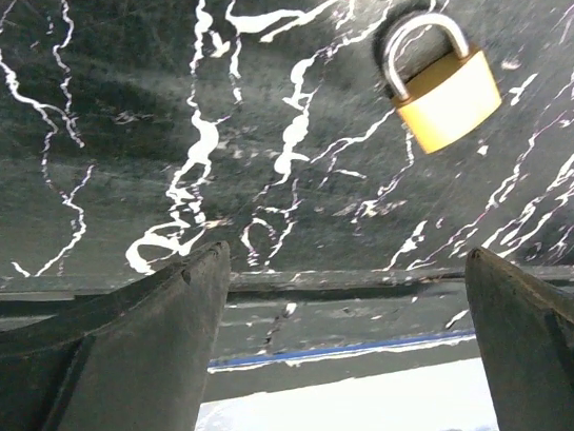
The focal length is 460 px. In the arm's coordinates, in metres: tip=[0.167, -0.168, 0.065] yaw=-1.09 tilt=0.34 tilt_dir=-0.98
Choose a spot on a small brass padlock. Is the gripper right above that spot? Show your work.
Small brass padlock: pixel (444, 91)
Going straight down, the gripper lands at: (302, 152)
Offset right in the picture ≈ 0.052 m
Offset up in the picture ≈ 0.027 m
Picture right, in the arm's axes = (cos(yaw), sin(yaw)) = (cos(-1.09), sin(-1.09)) = (0.462, -0.887)
Picture up, in the arm's axes = (-sin(yaw), cos(yaw)) = (0.887, 0.462)
Move = offset right × picture right + offset up × picture up = 0.052 × (0.462, -0.887) + 0.027 × (0.887, 0.462) = (0.048, -0.034) m
New position = tip + move = (0.167, -0.168) + (0.048, -0.034) = (0.215, -0.202) m
Distance to move = √(0.048² + (-0.034)²) = 0.059 m
Lined up (within 0.02 m)? 0.059 ≥ 0.02, so no
